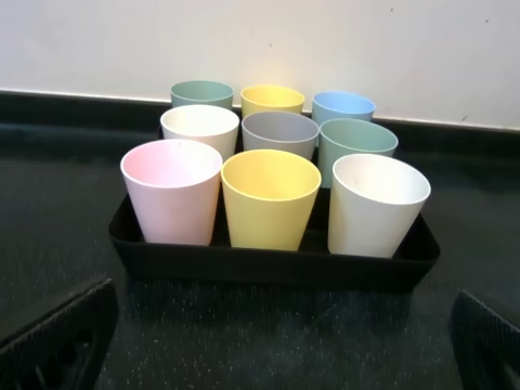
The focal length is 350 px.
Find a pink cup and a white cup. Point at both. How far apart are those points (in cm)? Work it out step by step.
Pink cup: at (170, 167), depth ≈ 30.3 cm
White cup: at (379, 189), depth ≈ 30.5 cm
Gap in the image plane ≈ 18.2 cm
Depth gap = 30.5 − 30.3 = 0.2 cm
Distance = √(gap in the image plane² + depth gap²) = √(18.2² + 0.2²) = 18.2 cm
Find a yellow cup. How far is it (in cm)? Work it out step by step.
Location: (271, 178)
Edge pixels: (266, 248), (272, 150)
Size in pixels = √((272 − 266)² + (248 − 150)²) = 98 px
True size ≈ 8.2 cm
Depth = focal length × true size / size in pixels = 350 × 8.2 / 98 = 29.3 cm
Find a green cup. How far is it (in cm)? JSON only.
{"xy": [351, 135], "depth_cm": 36.7}
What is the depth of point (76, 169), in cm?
41.1
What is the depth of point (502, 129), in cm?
49.5
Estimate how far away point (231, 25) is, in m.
0.428
